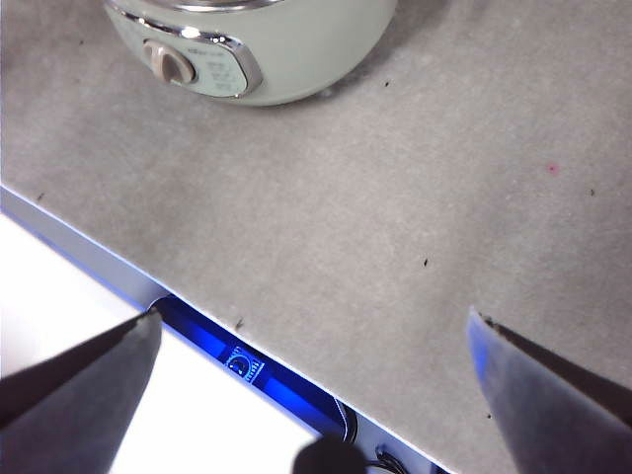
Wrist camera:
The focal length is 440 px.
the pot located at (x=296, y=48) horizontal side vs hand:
Left
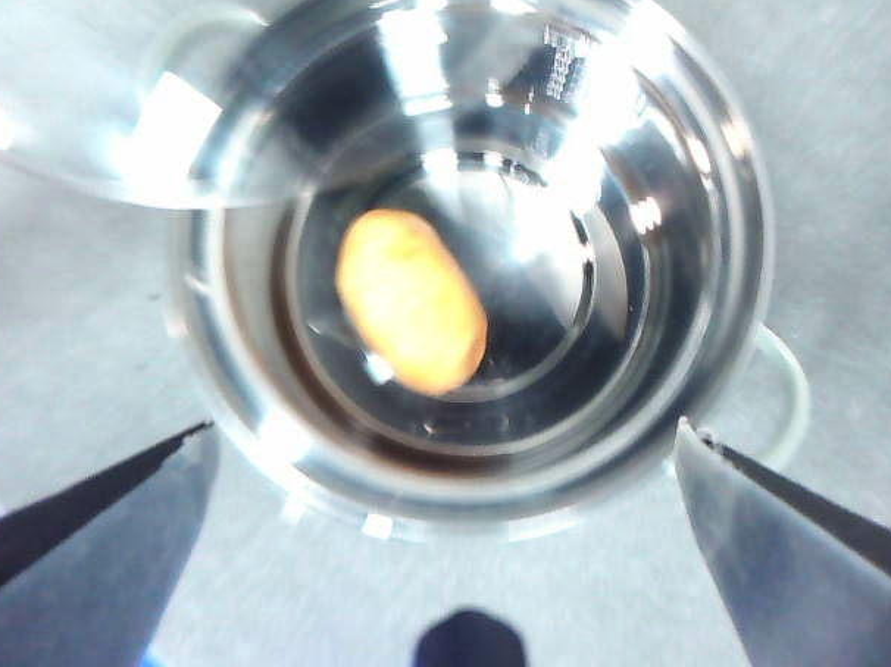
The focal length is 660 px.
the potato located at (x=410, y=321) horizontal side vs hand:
Left
